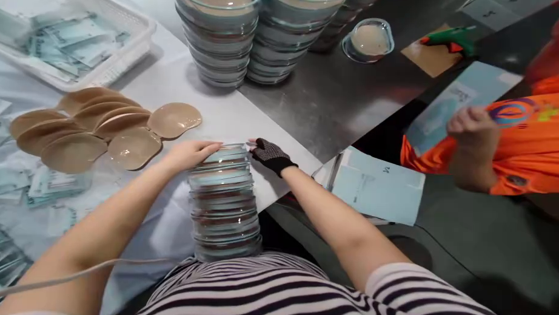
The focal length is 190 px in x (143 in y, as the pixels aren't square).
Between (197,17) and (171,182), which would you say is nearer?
(197,17)

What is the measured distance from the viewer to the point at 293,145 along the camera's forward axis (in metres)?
0.599

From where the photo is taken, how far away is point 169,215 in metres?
0.494

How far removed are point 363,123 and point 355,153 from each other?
15.1 centimetres

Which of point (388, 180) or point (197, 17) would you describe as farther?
point (388, 180)

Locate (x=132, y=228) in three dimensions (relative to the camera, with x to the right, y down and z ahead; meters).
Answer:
(-0.229, 0.148, 0.271)

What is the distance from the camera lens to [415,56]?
2.416 ft

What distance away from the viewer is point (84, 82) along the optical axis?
0.345 metres

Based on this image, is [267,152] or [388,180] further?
[388,180]

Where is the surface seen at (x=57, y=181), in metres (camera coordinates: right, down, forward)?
(-0.578, 0.088, 0.403)

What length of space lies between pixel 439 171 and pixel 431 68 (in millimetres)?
508

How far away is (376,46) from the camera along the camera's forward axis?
0.630 metres

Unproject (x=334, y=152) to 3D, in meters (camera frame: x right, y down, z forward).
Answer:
(0.164, -0.022, 0.644)

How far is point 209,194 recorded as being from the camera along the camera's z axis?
17.04 inches

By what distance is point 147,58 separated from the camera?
474 mm

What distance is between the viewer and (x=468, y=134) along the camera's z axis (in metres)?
0.514

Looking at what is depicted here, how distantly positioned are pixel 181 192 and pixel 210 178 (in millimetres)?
138

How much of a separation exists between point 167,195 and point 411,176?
29.11 inches

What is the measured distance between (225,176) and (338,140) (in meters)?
0.389

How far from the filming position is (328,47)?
0.634 meters

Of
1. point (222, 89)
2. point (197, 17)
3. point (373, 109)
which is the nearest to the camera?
point (197, 17)

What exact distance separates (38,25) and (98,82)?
25.4 centimetres

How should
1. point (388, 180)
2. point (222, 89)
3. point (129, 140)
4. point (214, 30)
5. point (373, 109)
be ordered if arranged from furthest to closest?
point (373, 109)
point (388, 180)
point (222, 89)
point (129, 140)
point (214, 30)
